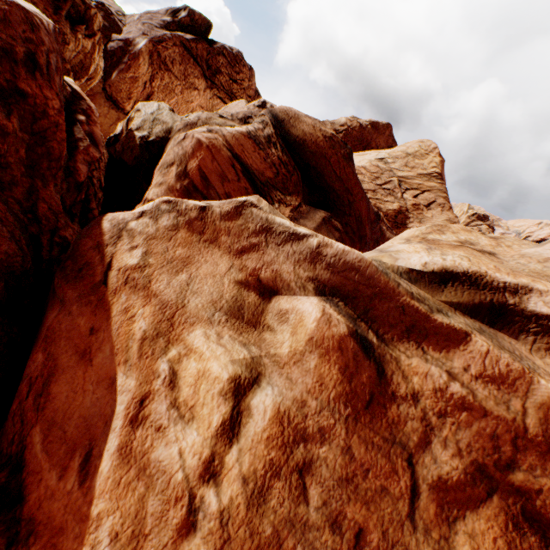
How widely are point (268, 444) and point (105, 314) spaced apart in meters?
3.48

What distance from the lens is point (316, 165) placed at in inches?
436

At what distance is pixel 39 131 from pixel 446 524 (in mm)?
9530

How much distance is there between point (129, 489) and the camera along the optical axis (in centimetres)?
367

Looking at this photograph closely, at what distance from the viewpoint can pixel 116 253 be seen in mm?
5223

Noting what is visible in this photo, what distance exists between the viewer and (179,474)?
3.58 metres

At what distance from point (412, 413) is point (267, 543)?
2.34 m

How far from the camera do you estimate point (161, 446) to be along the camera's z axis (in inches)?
148

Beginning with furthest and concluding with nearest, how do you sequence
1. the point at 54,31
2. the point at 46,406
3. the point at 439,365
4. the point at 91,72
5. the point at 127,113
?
the point at 127,113
the point at 91,72
the point at 54,31
the point at 46,406
the point at 439,365

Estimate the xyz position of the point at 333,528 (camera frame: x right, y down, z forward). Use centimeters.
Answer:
(70, 304, 329)

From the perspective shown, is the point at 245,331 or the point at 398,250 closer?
the point at 245,331

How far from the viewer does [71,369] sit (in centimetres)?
445

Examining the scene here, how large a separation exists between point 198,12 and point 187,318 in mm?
41471

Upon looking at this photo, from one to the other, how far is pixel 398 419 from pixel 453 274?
2369mm

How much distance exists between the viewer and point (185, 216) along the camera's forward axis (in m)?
5.68

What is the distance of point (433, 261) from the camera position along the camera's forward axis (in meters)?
4.63

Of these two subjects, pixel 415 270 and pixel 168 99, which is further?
pixel 168 99

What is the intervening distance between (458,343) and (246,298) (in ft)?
10.7

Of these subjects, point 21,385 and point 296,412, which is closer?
point 296,412

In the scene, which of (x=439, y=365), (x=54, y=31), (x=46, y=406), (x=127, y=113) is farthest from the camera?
(x=127, y=113)

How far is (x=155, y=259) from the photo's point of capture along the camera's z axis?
5195 mm

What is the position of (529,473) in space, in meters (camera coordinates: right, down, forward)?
(2.88, 2.25, 3.11)

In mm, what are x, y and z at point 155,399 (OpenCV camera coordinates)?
(-1758, 1834, 4062)
